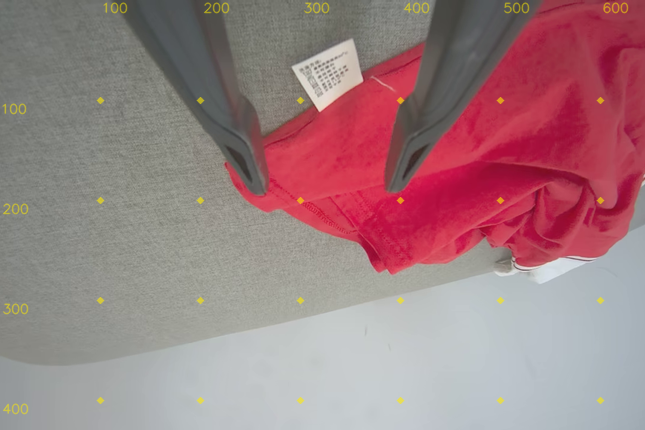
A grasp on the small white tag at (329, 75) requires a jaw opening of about 1.1 in.
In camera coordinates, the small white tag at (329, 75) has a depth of 5.3 in.
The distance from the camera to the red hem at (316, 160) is 6.5 in.
